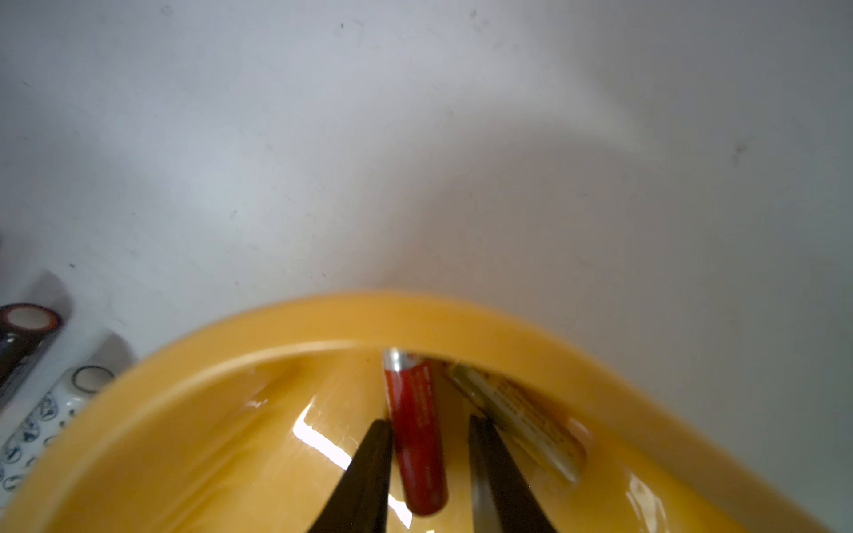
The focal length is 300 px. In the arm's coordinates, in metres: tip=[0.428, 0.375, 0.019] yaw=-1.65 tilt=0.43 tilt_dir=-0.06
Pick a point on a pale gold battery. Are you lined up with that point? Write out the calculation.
Pale gold battery: pixel (521, 415)
Where the gripper would land: (427, 435)
Error right in the picture ≈ 0.027 m
Error up in the picture ≈ 0.010 m
Picture right, in the arm's axes = (cos(yaw), sin(yaw)) = (cos(-1.65), sin(-1.65)) = (-0.079, -0.997)
Picture up, in the arm's axes = (-sin(yaw), cos(yaw)) = (0.997, -0.079)
Move = error right × picture right + error up × picture up = 0.027 × (-0.079, -0.997) + 0.010 × (0.997, -0.079) = (0.008, -0.028) m
Goal = tip + move = (0.428, 0.375) + (0.008, -0.028) = (0.436, 0.347) m
Distance to move = √(0.008² + (-0.028)²) = 0.029 m
Lined up (within 0.02 m)? 0.029 ≥ 0.02, so no
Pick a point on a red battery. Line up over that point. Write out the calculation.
Red battery: pixel (416, 439)
Where the gripper would land: (427, 435)
Error right in the picture ≈ -0.002 m
Error up in the picture ≈ 0.005 m
Picture right, in the arm's axes = (cos(yaw), sin(yaw)) = (cos(-1.65), sin(-1.65)) = (-0.079, -0.997)
Picture up, in the arm's axes = (-sin(yaw), cos(yaw)) = (0.997, -0.079)
Move = error right × picture right + error up × picture up = -0.002 × (-0.079, -0.997) + 0.005 × (0.997, -0.079) = (0.005, 0.002) m
Goal = tip + move = (0.428, 0.375) + (0.005, 0.002) = (0.433, 0.377) m
Distance to move = √(0.005² + 0.002²) = 0.005 m
Already lined up (within 0.02 m)? 0.005 < 0.02, so yes
